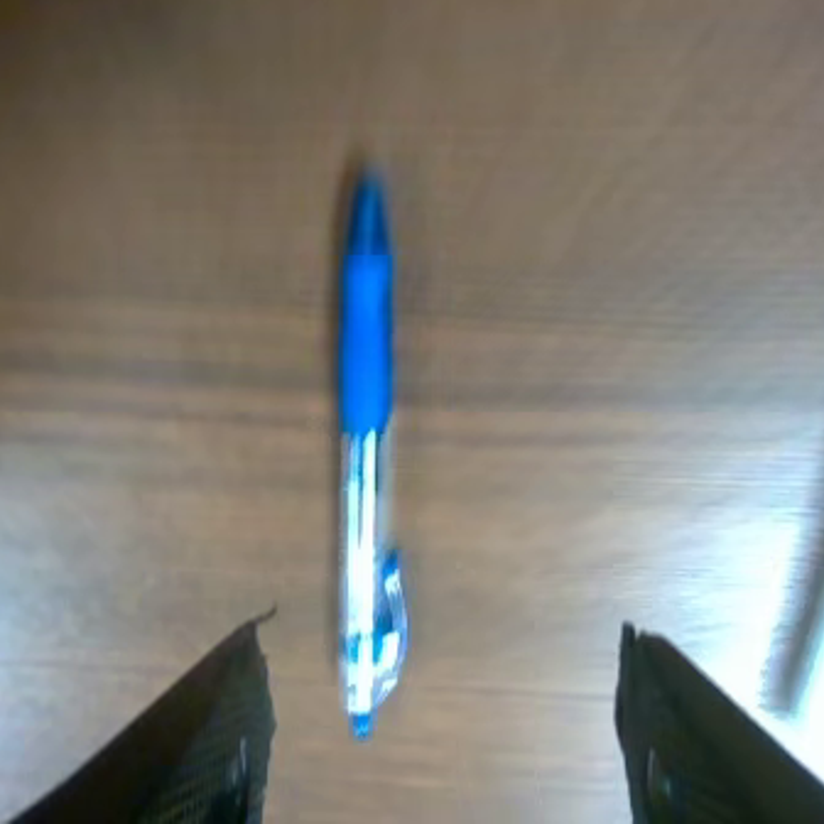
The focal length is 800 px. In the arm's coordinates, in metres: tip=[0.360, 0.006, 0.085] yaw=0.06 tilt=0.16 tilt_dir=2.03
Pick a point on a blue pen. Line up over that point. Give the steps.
Blue pen: at (366, 361)
Spot straight below the gripper: (476, 417)
Offset right in the picture ≈ -0.024 m
Offset up in the picture ≈ 0.015 m
Picture right, in the arm's axes = (cos(yaw), sin(yaw)) = (cos(0.06), sin(0.06)) = (0.998, 0.060)
Picture up, in the arm's axes = (-sin(yaw), cos(yaw)) = (-0.060, 0.998)
Move = offset right × picture right + offset up × picture up = -0.024 × (0.998, 0.060) + 0.015 × (-0.060, 0.998) = (-0.025, 0.014) m
Goal = tip + move = (0.360, 0.006) + (-0.025, 0.014) = (0.335, 0.020) m
Length of the move = √((-0.025)² + 0.014²) = 0.029 m
Lined up to begin with (within 0.02 m)? 0.029 ≥ 0.02, so no
